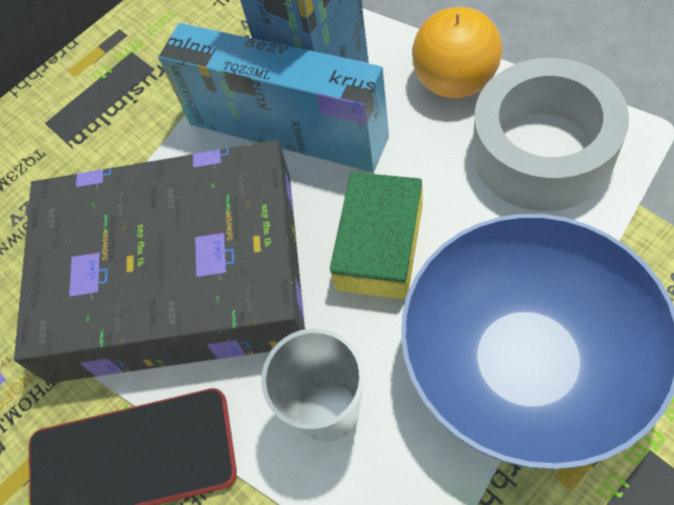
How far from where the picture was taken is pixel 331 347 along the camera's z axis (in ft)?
1.63

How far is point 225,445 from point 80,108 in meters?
0.36

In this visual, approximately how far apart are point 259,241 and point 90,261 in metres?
0.13

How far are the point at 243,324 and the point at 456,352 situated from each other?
153 mm

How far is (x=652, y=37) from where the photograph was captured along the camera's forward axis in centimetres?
162.6

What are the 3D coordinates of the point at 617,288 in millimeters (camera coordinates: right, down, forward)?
(193, 25, 525)

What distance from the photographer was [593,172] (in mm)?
552

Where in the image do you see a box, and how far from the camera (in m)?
[279,95], 0.575 m

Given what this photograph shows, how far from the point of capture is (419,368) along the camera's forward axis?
1.670 feet

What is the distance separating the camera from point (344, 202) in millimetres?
573

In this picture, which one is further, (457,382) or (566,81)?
(566,81)

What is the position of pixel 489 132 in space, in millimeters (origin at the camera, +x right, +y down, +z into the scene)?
(115, -91, 573)

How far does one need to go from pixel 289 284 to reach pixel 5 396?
24.5 cm

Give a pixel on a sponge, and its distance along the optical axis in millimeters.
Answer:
(377, 235), 556 millimeters

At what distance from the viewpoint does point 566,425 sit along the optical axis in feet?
1.66

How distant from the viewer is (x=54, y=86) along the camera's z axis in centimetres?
71.6

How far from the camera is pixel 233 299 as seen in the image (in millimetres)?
525

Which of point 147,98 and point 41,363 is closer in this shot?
point 41,363

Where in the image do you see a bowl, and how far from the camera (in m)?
(541,341), 0.539 m

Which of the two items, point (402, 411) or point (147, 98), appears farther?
point (147, 98)
